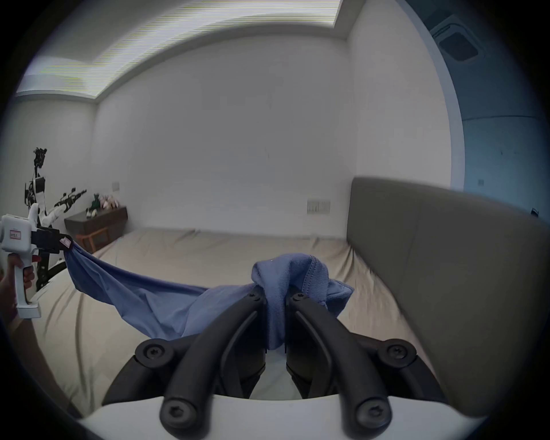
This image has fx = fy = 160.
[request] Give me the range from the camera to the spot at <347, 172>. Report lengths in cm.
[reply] approximately 108.1 cm
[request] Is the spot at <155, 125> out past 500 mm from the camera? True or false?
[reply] true
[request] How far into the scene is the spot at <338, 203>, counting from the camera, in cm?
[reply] approximately 115.5 cm
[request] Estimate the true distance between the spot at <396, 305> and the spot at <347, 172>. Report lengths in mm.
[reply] approximately 917 mm
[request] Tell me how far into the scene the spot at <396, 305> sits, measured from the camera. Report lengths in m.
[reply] approximately 0.498 m
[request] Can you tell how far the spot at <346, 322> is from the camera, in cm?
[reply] approximately 47.1 cm
